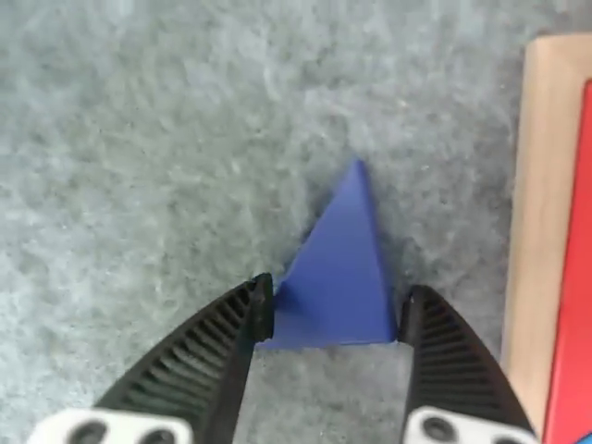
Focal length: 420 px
[INFO] measured depth of the tray at (x=546, y=185) (centimetres): 9.7
[INFO] measured depth of the spot at (x=428, y=127) (centimetres): 10.7
[INFO] measured depth of the blue triangle at (x=338, y=268) (centimetres): 11.7
[INFO] measured depth of the spot at (x=8, y=99) (centimetres): 13.0
[INFO] measured depth of the spot at (x=192, y=375) (centimetres): 8.8
[INFO] measured depth of the spot at (x=469, y=198) (centimetres): 11.0
[INFO] measured distance the tray at (x=546, y=185) to the spot at (x=537, y=162) (centimetres): 0.6
[INFO] the spot at (x=171, y=358) distance to camera (centimetres): 9.2
